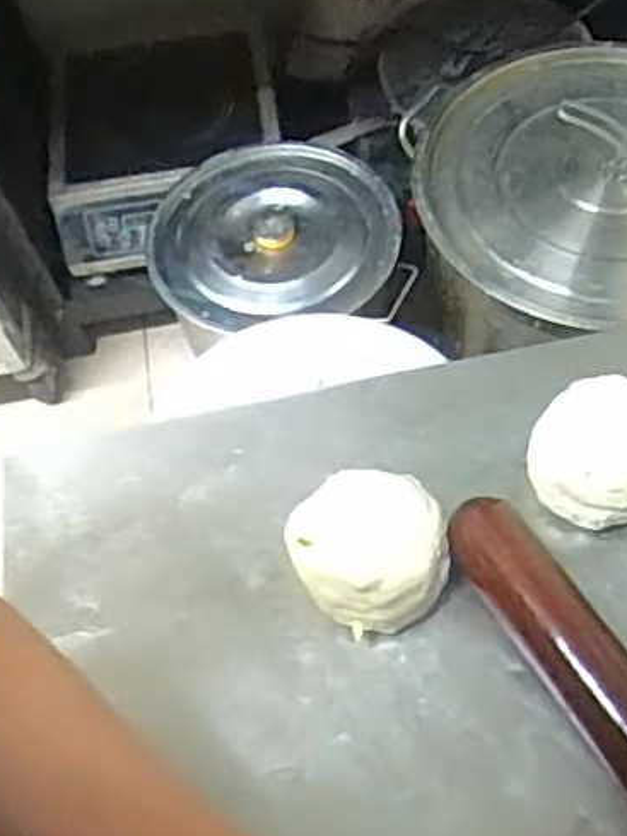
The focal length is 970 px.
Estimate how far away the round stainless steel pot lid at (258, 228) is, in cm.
123.9
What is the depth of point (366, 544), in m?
0.461
